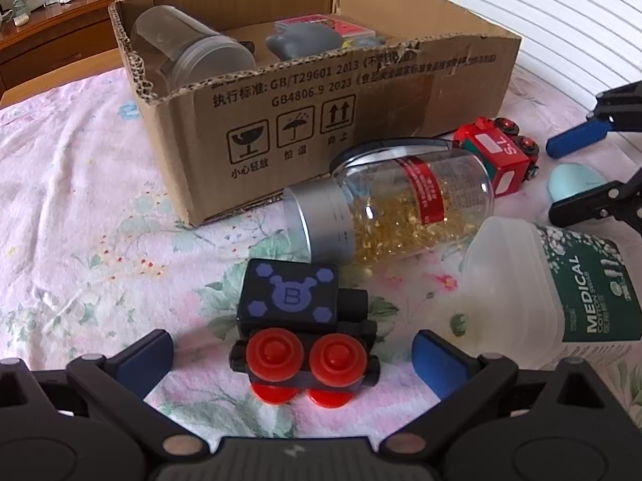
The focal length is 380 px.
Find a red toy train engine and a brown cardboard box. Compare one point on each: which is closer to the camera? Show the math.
Red toy train engine: at (308, 332), depth ≈ 13.0 cm
Brown cardboard box: at (226, 144), depth ≈ 15.9 cm
Compare the depths: 13.0 < 15.9
Closer: red toy train engine
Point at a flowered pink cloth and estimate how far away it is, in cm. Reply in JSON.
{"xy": [70, 257], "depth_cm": 17.7}
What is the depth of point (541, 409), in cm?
6.1
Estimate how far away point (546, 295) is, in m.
0.117
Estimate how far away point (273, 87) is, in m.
0.150
